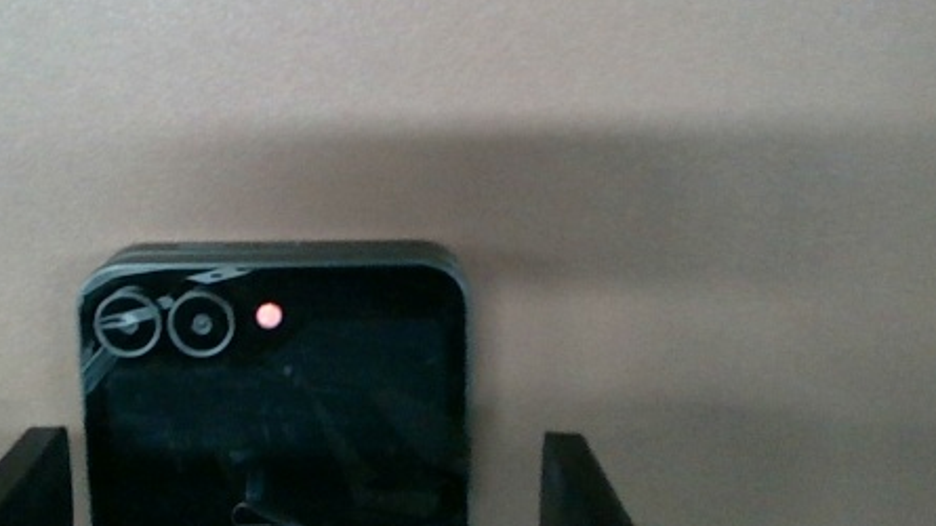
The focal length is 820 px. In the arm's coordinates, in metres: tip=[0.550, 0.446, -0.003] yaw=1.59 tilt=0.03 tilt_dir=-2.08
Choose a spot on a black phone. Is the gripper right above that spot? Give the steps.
Black phone: at (272, 459)
Going straight down, the gripper lands at: (313, 453)
Error right in the picture ≈ -0.007 m
Error up in the picture ≈ 0.006 m
Picture right, in the arm's axes = (cos(yaw), sin(yaw)) = (cos(1.59), sin(1.59)) = (-0.019, 1.000)
Picture up, in the arm's axes = (-sin(yaw), cos(yaw)) = (-1.000, -0.019)
Move = error right × picture right + error up × picture up = -0.007 × (-0.019, 1.000) + 0.006 × (-1.000, -0.019) = (-0.006, -0.007) m
New position = tip + move = (0.550, 0.446) + (-0.006, -0.007) = (0.544, 0.439) m
Distance to move = √((-0.006)² + (-0.007)²) = 0.009 m
Lined up (within 0.02 m)? 0.009 < 0.02, so yes
